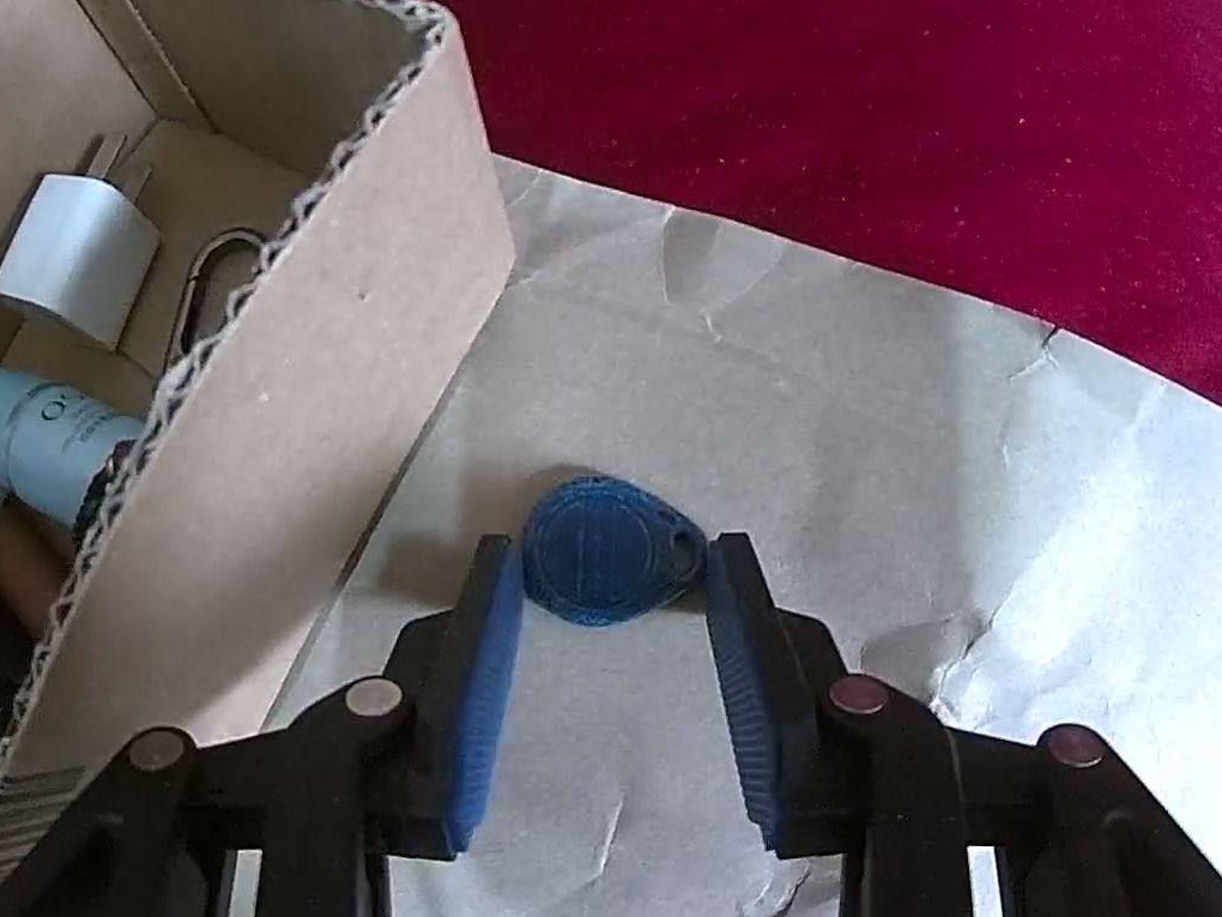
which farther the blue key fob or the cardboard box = blue key fob
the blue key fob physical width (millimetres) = 31
